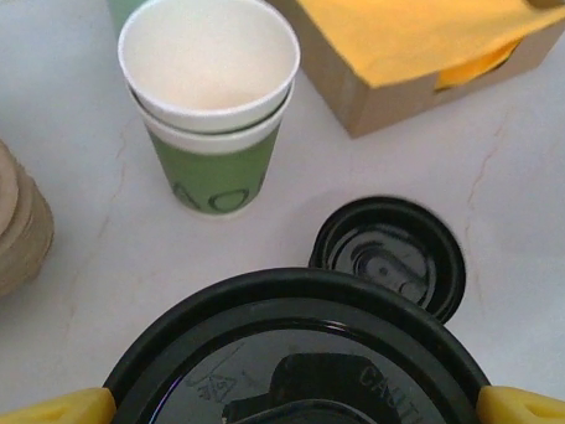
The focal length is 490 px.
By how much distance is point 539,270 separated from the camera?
34.1 cm

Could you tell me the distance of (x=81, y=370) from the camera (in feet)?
0.93

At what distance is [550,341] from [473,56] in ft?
0.69

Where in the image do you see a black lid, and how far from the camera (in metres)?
(300,420), 0.084 metres

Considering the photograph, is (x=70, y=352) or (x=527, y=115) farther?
(x=527, y=115)

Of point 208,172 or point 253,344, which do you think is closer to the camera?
point 253,344

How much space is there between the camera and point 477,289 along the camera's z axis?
33.0 centimetres

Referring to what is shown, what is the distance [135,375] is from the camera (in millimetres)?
95

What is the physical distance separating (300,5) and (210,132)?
18.4 cm

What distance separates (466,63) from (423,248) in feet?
0.51

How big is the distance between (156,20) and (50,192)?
0.506ft

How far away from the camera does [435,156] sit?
1.254 feet

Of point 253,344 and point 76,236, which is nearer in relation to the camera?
point 253,344

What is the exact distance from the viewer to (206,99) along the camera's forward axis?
11.39 inches

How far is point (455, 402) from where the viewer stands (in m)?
0.09

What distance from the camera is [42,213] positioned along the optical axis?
0.26 meters

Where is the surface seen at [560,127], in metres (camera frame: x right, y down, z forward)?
(0.236, -0.072, 0.410)

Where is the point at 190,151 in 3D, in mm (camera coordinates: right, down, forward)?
(-47, -30, 251)
